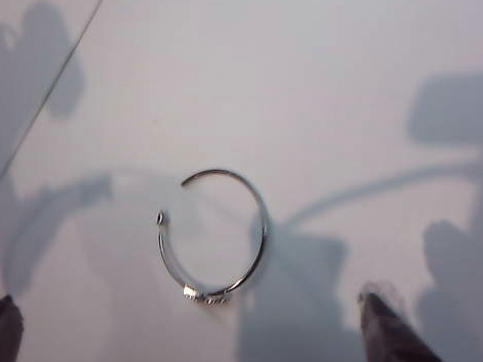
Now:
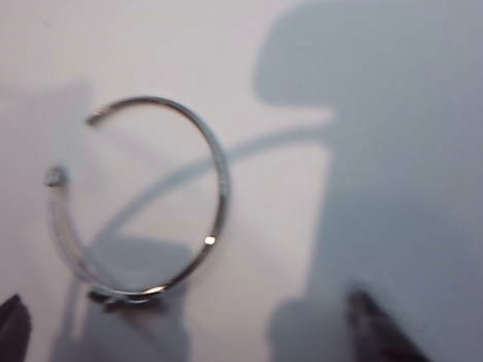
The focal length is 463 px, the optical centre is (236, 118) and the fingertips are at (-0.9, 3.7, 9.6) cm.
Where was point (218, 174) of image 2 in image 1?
[261, 219]
